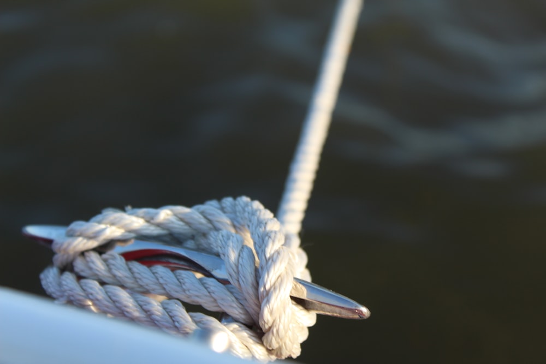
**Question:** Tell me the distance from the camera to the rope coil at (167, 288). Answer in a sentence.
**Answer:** Along the camera's viewing axis, the rope coil at (167, 288) is 46.6 cm out.

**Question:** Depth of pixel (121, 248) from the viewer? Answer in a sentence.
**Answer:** Pixel (121, 248) appears at a camera distance of 48.7 cm.

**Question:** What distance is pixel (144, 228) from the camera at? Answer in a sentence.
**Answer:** From the viewpoint of this photo, pixel (144, 228) is 48.4 cm away.

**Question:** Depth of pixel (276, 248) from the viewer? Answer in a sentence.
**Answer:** The distance from the camera to pixel (276, 248) is 44.9 cm.

